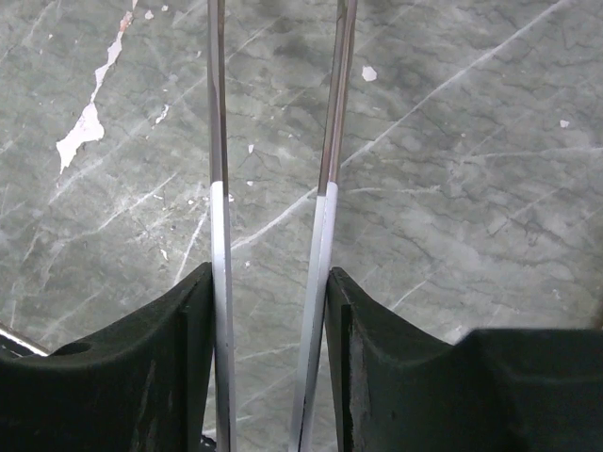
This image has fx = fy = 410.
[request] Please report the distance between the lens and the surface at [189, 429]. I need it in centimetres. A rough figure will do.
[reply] ~11 cm.
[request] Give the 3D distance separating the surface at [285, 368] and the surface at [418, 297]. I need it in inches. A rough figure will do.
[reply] ~3 in.
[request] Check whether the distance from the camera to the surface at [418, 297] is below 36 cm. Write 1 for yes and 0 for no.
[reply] 1
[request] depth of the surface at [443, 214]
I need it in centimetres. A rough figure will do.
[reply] ~21 cm.
